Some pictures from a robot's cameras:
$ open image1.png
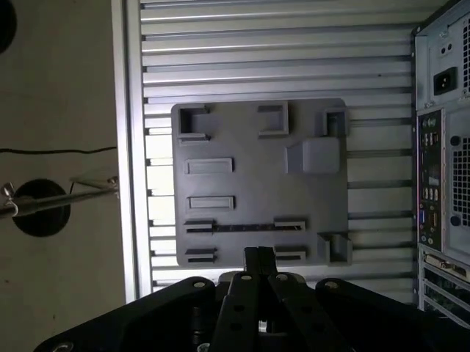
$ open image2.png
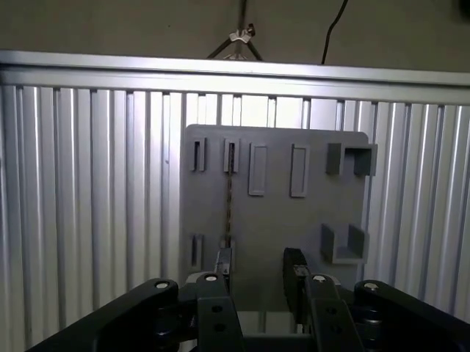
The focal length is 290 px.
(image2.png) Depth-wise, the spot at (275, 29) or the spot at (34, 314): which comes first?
The spot at (34, 314).
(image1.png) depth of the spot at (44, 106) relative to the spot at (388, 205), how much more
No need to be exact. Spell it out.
Seventy-nine centimetres.
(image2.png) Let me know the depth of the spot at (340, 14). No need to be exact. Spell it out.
One hundred five centimetres.
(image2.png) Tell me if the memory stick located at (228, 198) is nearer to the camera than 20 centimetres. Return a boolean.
False
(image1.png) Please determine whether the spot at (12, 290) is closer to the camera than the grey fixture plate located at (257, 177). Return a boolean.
False
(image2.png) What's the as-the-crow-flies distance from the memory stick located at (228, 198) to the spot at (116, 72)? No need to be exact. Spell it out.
Nineteen centimetres.
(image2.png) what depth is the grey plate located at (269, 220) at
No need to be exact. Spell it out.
Thirty-three centimetres.
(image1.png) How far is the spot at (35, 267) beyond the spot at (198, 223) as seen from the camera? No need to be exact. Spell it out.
Eighty-four centimetres.
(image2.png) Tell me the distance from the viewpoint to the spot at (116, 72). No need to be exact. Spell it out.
Thirty-two centimetres.
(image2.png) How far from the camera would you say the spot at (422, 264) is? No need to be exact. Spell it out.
Thirty-five centimetres.
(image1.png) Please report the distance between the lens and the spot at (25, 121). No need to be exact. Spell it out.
One hundred seventeen centimetres.
